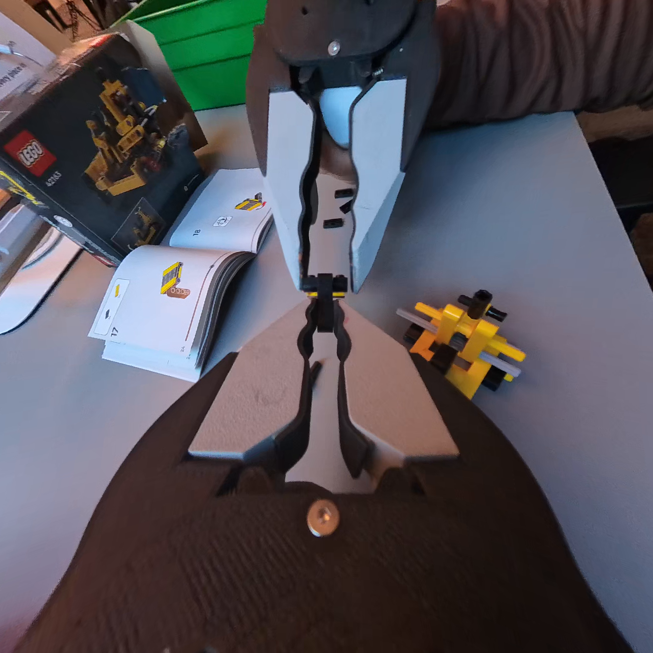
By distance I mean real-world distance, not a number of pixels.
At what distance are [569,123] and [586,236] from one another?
0.411 ft

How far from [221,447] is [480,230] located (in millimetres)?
218

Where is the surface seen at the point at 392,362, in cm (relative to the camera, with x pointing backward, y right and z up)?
(-9.1, 2.2, -1.2)

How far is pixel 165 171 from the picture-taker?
0.273m

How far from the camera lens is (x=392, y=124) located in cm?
13.2

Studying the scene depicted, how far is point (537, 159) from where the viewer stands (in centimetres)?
22.0

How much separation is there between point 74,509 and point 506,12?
443 mm

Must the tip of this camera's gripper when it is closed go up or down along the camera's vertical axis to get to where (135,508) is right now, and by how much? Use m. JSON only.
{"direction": "down", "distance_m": 0.051}

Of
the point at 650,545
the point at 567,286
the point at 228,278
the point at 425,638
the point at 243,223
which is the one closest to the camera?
the point at 425,638

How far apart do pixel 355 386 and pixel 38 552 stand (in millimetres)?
233

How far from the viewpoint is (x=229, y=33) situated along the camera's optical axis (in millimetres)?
320

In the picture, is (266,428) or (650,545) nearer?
(266,428)

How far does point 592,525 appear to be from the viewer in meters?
0.118

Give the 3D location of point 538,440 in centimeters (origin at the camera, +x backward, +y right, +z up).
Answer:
(-13.6, 10.5, -5.7)

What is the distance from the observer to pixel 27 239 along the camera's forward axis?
8.59 inches

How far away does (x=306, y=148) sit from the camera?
0.142 metres

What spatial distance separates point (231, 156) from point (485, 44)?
0.266 m

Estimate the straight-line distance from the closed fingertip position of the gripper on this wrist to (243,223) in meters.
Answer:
0.155

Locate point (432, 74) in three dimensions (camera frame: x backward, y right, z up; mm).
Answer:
(-125, 48, 115)

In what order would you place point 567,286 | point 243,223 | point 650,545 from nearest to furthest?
1. point 650,545
2. point 567,286
3. point 243,223

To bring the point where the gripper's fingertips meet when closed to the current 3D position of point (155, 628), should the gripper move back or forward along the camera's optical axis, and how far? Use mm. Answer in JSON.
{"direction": "back", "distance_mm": 114}

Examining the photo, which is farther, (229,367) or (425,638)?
(229,367)

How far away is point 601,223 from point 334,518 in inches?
9.66

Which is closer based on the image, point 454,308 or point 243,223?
point 454,308

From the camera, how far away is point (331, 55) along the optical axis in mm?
130

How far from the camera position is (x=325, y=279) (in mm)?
141

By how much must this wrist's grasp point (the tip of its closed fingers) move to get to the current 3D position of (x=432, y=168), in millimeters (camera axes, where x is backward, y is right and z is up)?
(-90, 94, 125)
